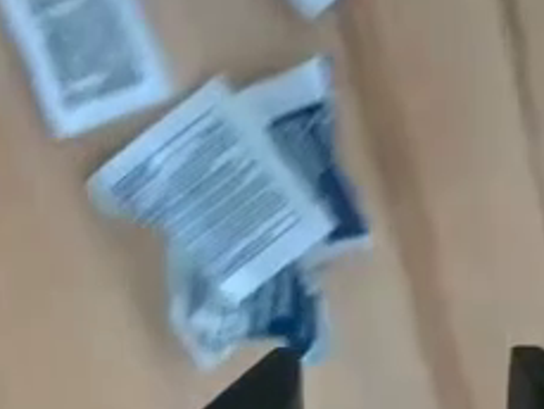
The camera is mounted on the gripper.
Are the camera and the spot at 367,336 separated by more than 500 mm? no
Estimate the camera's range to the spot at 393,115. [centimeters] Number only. 20.9
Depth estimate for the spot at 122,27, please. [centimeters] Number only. 20.1
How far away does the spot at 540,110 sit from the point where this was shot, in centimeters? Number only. 20.9
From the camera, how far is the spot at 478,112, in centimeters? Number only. 20.9
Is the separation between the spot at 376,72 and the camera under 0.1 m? no
